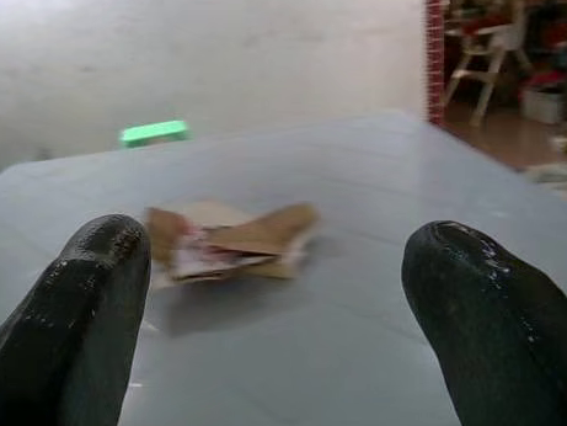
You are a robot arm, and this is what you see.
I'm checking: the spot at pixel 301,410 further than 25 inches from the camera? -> No.
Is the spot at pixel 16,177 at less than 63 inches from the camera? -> Yes.
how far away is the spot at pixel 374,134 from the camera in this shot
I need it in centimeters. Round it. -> Its depth is about 87 centimeters.
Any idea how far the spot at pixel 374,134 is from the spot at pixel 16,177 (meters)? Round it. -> Roughly 0.64 meters in a straight line.
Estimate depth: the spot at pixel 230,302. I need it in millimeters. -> The camera is 392 millimeters from the spot at pixel 230,302.
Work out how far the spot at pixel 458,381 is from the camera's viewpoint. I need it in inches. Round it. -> Looks like 3 inches.
